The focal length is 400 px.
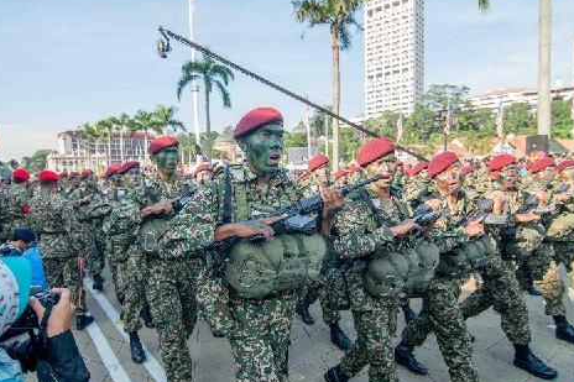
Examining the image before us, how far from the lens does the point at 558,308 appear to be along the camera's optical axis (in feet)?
16.2

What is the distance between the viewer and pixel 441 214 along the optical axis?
342 centimetres

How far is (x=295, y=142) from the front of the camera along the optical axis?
75046 mm

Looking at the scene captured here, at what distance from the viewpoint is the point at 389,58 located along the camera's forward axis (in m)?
16.6

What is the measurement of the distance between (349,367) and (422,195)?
211 centimetres

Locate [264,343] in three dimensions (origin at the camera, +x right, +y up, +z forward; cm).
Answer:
(-16, -102, 261)

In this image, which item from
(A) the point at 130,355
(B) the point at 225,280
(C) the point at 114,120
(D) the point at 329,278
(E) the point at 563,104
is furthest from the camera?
(E) the point at 563,104

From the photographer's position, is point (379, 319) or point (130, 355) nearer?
point (379, 319)

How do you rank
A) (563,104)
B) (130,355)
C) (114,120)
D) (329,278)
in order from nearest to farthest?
(329,278) < (130,355) < (114,120) < (563,104)

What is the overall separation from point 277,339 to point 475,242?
7.41ft

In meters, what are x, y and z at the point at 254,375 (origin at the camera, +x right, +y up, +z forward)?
(-0.21, -1.17, 2.46)

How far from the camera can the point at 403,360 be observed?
4.22 m

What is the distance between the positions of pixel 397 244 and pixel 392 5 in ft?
33.4

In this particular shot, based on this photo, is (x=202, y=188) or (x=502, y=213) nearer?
(x=202, y=188)

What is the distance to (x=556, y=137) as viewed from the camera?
168 ft

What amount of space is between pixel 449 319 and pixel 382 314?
75cm

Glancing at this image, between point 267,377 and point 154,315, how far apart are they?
165 centimetres

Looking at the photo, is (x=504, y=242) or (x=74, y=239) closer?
(x=504, y=242)

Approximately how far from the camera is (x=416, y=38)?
1152 centimetres

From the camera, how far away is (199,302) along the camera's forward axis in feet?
9.09

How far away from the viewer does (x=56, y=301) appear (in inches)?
63.1

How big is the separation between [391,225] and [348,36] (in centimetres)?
2040

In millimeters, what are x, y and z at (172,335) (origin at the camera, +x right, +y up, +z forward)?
(-1051, -1328, 3525)
